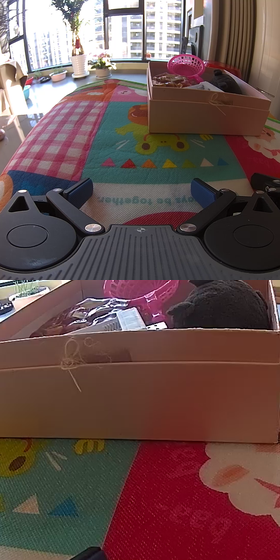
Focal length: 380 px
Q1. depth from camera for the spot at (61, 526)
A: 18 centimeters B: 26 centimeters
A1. A

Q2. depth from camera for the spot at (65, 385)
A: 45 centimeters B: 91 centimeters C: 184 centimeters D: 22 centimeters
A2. D

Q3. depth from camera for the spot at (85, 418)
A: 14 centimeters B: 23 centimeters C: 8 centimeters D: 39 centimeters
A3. B

